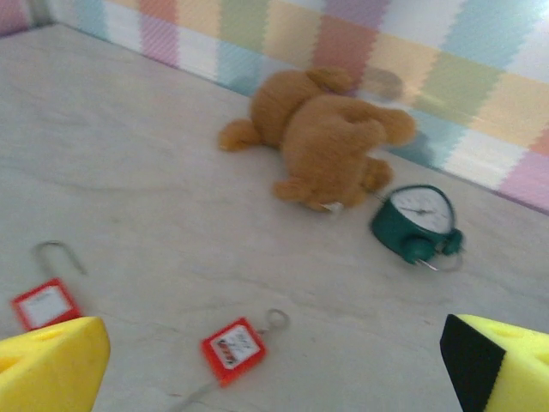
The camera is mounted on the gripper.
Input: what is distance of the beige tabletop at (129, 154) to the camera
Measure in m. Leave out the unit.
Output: 0.461
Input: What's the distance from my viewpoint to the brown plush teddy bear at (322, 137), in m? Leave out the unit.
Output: 0.378
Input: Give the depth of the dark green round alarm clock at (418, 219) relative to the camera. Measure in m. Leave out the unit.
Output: 0.382
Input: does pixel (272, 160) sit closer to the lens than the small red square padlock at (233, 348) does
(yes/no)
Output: No.
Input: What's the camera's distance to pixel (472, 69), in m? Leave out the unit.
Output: 0.456
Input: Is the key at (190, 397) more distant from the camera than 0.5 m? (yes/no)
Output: No.
